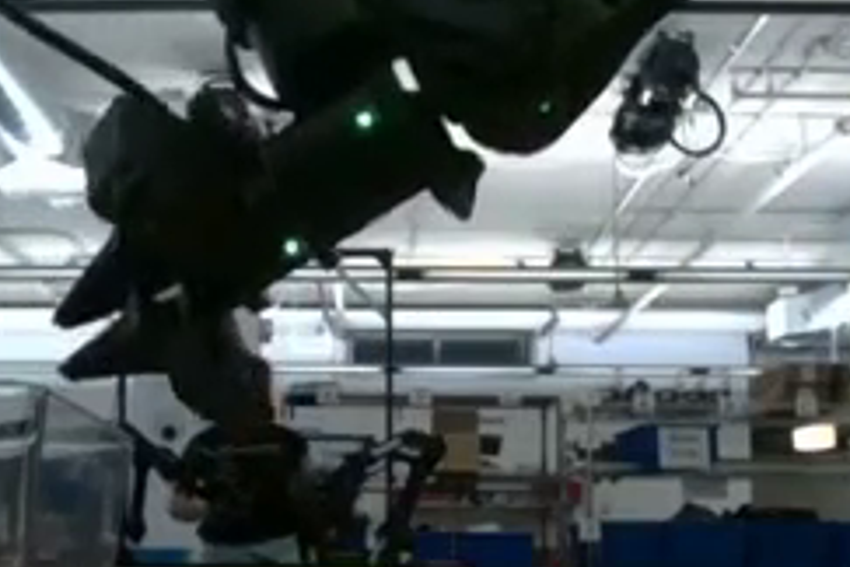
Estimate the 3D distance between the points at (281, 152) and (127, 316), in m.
0.105
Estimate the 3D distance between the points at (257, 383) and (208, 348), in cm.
2.9
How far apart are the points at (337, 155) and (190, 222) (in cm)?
7.1
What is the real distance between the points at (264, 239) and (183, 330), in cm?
5.9
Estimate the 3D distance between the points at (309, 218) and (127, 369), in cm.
12.3
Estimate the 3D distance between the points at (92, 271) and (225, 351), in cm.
11.9
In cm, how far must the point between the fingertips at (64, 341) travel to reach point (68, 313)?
1.7
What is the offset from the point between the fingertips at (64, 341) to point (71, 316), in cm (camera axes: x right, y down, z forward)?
0.1, -1.3, 1.0
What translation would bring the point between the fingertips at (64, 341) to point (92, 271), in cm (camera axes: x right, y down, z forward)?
1.6, -3.4, -0.8
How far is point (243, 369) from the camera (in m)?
0.488
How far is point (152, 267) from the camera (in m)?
0.573
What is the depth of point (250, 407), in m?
0.491
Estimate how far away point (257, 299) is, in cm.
54.0
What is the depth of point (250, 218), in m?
0.495
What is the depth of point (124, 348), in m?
0.539
